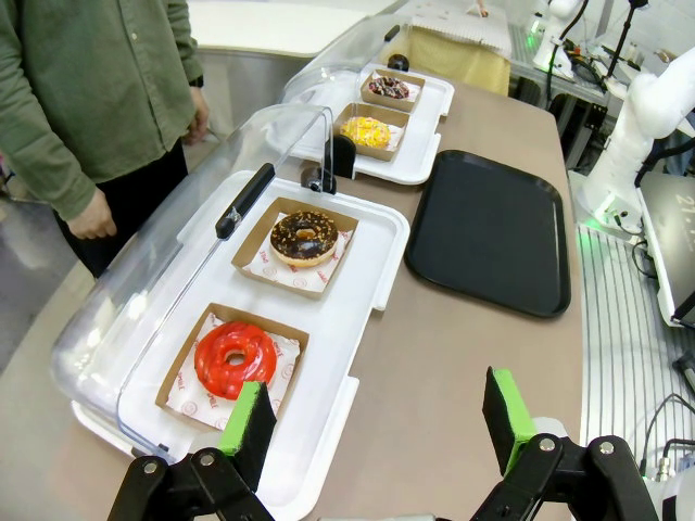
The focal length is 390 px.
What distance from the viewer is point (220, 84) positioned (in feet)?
4.045

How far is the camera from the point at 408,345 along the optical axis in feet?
1.580

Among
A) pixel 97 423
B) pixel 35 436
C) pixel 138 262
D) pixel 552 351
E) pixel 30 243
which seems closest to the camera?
pixel 138 262

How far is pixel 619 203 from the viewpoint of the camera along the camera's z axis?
0.825 metres

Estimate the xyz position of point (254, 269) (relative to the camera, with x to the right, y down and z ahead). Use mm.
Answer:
(-125, 5, 520)

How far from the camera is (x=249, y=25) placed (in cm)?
120.5

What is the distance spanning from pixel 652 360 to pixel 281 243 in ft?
2.479

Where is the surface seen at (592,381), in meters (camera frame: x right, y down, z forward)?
(0.444, 0.209, 0.596)

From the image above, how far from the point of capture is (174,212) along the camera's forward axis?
1.180ft

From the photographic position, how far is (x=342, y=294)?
20.42 inches

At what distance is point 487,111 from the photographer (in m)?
0.896

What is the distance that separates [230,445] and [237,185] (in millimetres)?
326

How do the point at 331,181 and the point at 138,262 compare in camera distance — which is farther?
the point at 331,181

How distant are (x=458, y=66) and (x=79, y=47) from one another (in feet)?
3.953

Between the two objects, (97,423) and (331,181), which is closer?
(97,423)

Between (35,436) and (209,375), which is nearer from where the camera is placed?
(209,375)

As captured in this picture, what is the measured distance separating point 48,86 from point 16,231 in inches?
65.33

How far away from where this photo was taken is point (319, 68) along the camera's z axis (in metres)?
0.646

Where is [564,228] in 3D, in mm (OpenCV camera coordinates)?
(390, -68, 634)

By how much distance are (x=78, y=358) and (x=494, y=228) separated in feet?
1.989

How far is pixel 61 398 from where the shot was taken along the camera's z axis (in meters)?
1.084

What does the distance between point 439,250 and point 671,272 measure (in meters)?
0.580

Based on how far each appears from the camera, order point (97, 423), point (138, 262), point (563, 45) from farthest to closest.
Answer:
point (563, 45) > point (97, 423) > point (138, 262)
